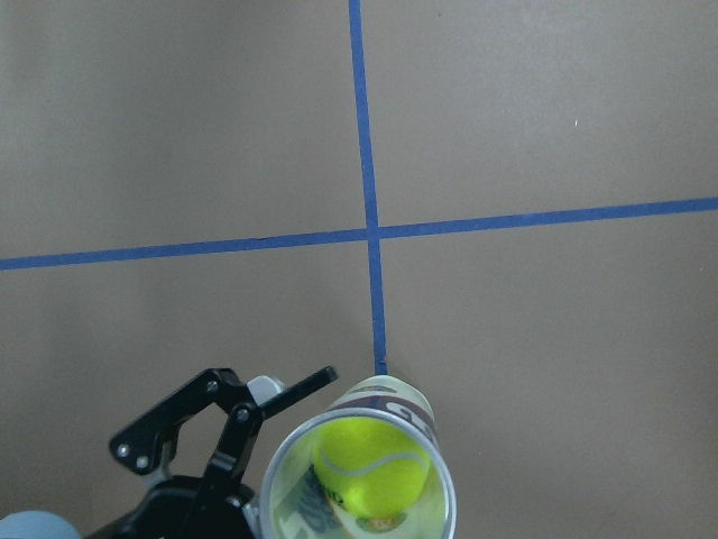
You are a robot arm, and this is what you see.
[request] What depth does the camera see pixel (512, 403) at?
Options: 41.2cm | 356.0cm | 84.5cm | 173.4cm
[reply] 41.2cm
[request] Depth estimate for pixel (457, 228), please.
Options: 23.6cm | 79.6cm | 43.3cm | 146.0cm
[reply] 43.3cm
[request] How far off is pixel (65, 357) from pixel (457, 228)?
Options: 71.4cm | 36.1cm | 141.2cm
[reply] 36.1cm
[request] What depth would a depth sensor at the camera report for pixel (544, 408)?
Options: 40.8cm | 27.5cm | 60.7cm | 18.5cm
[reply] 40.8cm
